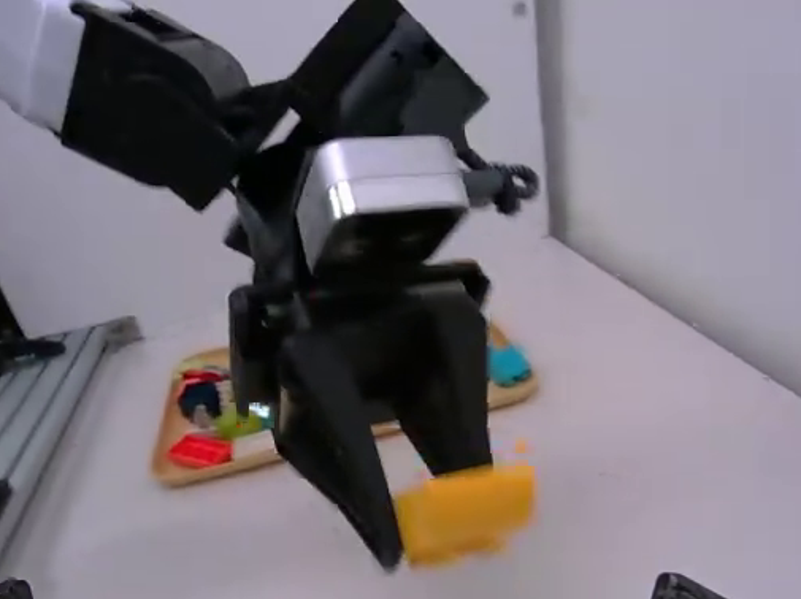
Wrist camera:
[request] Looking at the small yellow block, how wide is it (cm)? Number only.
[reply] 2.3
[request] How far into the scene is the small yellow block, counting from the camera (cm)? Number only.
[reply] 16.4
[request] Estimate the actual length of the small yellow block. Measure in cm. Number only.
[reply] 3.7
